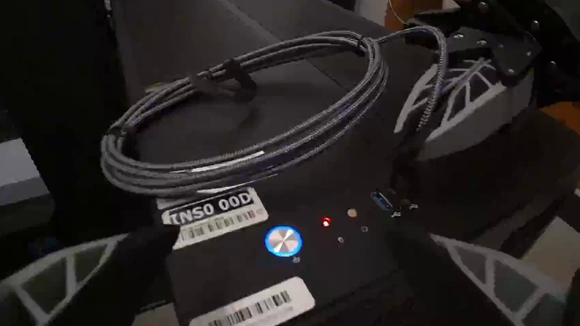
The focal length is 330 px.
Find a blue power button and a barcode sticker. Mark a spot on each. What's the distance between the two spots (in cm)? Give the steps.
Blue power button: pixel (282, 239), depth ≈ 16.0 cm
Barcode sticker: pixel (270, 307), depth ≈ 13.2 cm
Gap in the image plane ≈ 2.1 cm
Depth gap = 16.0 - 13.2 = 2.8 cm
Distance = sqrt(gap in the image plane^2 + depth gap^2) = sqrt(2.1^2 + 2.8^2) = 3.5 cm
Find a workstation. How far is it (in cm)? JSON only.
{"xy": [267, 183], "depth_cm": 19.1}
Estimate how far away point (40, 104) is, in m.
0.39
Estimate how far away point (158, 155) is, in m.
0.21
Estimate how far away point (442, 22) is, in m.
0.21
